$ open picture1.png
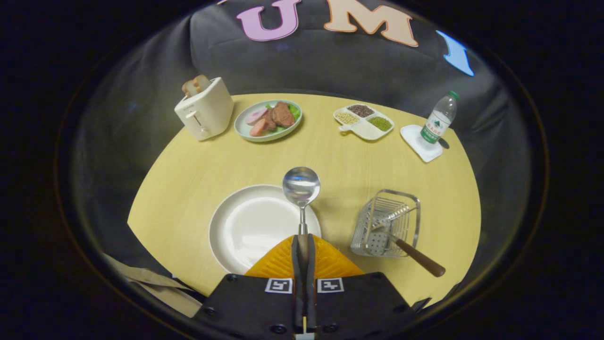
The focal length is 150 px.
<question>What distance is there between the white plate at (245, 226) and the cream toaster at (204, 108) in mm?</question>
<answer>373 millimeters</answer>
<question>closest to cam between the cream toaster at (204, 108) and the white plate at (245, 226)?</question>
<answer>the white plate</answer>
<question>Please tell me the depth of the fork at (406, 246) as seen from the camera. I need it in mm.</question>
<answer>132 millimeters</answer>
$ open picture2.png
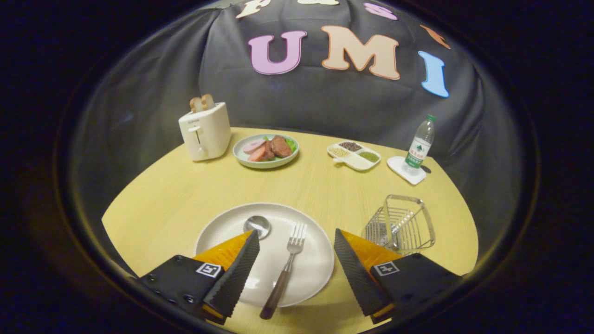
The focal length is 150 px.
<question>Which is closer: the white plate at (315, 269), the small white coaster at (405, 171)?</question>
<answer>the white plate</answer>
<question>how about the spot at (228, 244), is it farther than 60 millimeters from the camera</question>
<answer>yes</answer>
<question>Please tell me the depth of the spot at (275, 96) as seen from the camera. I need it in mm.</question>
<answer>625 millimeters</answer>
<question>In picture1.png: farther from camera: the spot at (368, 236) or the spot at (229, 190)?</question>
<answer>the spot at (229, 190)</answer>
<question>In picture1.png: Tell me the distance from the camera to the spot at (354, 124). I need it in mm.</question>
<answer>398 millimeters</answer>
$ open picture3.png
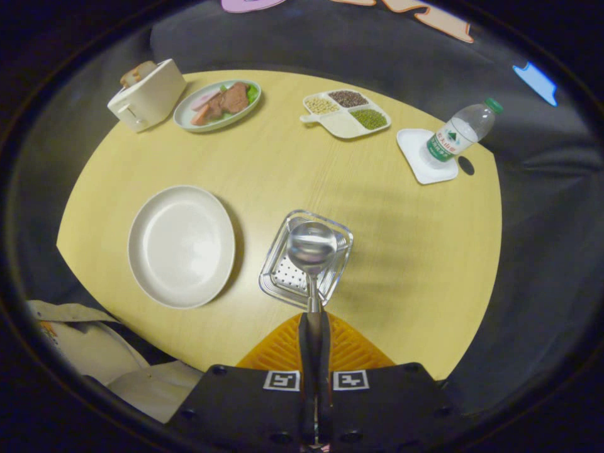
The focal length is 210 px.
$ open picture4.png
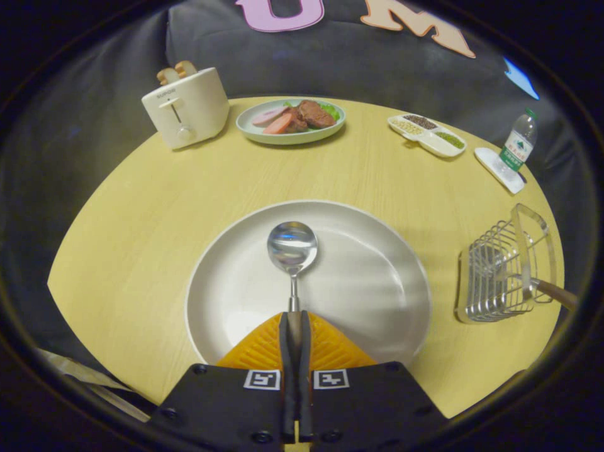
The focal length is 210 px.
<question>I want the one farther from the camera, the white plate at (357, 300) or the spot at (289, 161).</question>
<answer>the spot at (289, 161)</answer>
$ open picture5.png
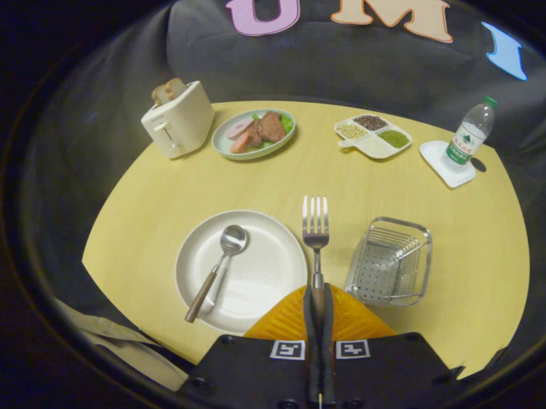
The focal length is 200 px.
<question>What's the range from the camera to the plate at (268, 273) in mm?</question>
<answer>276 millimeters</answer>
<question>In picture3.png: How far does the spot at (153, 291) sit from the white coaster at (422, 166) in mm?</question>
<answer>559 millimeters</answer>
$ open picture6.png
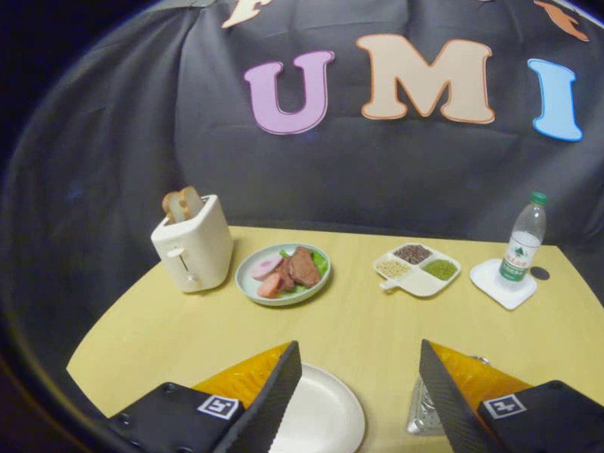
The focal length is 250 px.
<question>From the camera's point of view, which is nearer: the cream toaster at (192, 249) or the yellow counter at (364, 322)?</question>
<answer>the yellow counter</answer>
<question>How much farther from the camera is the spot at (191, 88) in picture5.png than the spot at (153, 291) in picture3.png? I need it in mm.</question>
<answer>147 millimeters</answer>
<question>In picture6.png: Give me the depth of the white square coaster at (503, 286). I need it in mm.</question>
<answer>363 millimeters</answer>
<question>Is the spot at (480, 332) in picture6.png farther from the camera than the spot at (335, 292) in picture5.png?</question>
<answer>yes</answer>
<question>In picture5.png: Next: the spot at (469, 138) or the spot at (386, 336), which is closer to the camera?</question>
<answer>the spot at (386, 336)</answer>
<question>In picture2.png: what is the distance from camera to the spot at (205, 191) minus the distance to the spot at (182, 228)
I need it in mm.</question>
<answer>96 millimeters</answer>
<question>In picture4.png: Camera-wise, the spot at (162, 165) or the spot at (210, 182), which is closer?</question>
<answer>the spot at (210, 182)</answer>
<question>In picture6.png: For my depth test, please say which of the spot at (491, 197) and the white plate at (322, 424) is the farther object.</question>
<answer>the spot at (491, 197)</answer>
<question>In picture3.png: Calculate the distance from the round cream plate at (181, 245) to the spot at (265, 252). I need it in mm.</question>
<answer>148 millimeters</answer>
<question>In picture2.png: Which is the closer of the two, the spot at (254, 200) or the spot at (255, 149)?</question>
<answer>the spot at (254, 200)</answer>
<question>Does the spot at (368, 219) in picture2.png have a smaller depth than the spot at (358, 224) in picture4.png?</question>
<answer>no</answer>
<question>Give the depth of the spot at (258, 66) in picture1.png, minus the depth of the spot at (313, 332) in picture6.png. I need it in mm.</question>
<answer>114 millimeters</answer>
